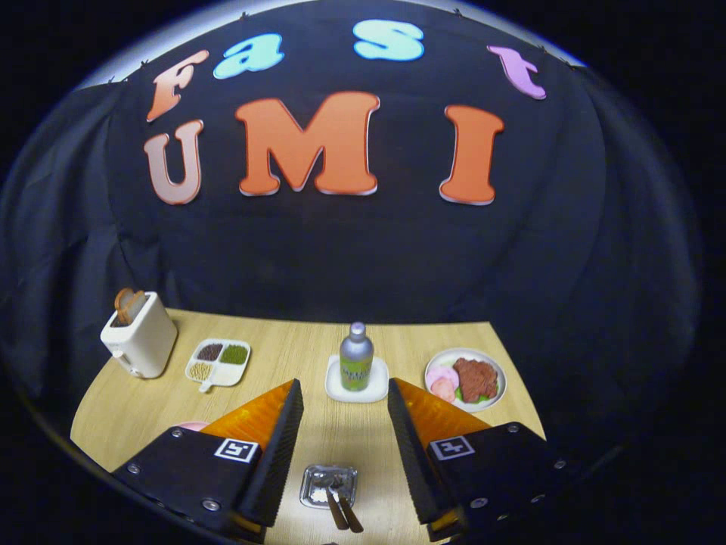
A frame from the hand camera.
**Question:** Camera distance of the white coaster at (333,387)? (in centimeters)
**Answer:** Roughly 46.0 centimeters.

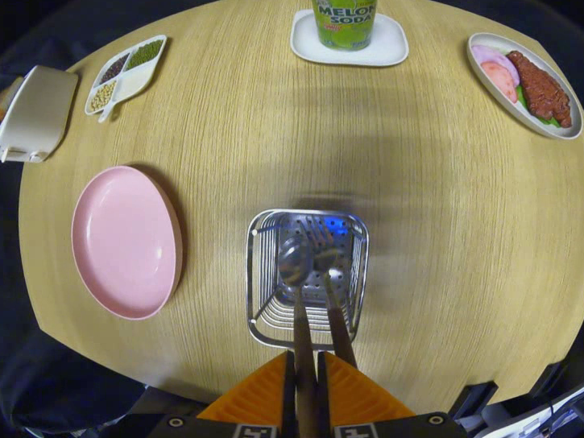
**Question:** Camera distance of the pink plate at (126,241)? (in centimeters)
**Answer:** Roughly 29.2 centimeters.

